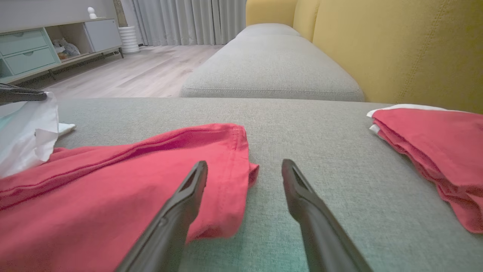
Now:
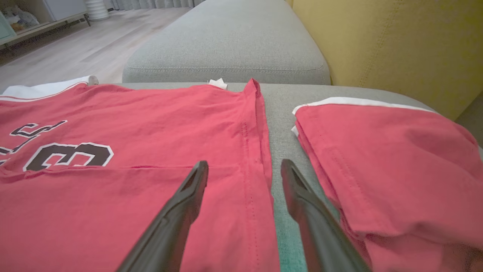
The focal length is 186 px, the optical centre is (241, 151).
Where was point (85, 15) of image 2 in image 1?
[119, 48]
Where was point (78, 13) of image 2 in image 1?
[114, 46]
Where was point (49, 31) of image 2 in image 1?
[86, 60]
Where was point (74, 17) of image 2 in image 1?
[109, 50]
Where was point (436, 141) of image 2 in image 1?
out of view
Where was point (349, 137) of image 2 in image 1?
[430, 128]
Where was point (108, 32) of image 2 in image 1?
[140, 63]
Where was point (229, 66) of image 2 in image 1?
[278, 88]
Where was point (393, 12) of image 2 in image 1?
[425, 45]
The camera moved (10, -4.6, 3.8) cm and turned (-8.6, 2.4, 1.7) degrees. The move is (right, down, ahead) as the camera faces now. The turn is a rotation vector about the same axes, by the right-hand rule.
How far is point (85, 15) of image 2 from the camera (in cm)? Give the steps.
Same point in image 1: (119, 48)
Lens distortion: too large to triangulate
Depth by eye ≈ 217.2 cm
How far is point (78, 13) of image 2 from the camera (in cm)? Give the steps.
Same point in image 1: (114, 46)
Lens distortion: too large to triangulate
Depth by eye ≈ 206.7 cm
